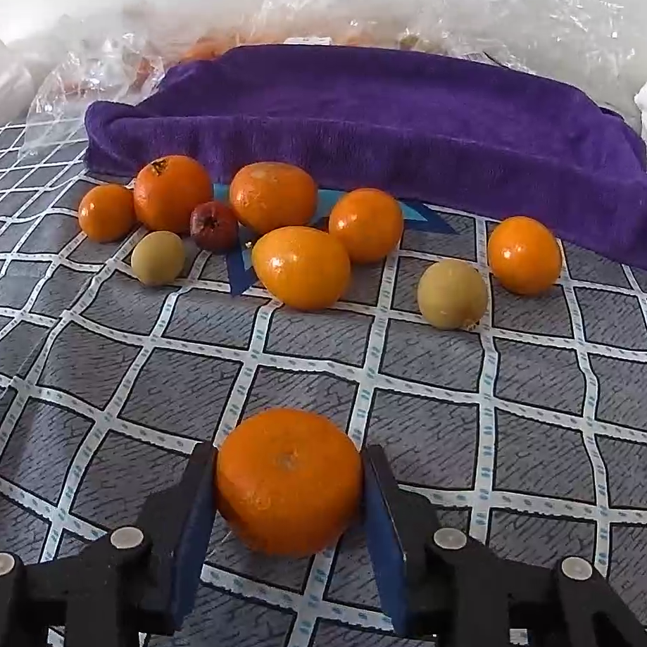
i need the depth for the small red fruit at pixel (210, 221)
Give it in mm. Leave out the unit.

189

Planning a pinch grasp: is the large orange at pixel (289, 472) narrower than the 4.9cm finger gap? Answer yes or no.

Yes

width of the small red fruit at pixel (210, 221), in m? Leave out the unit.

0.022

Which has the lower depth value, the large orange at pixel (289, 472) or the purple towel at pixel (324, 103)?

large orange

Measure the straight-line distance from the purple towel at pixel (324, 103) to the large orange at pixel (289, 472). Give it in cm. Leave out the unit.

30.3

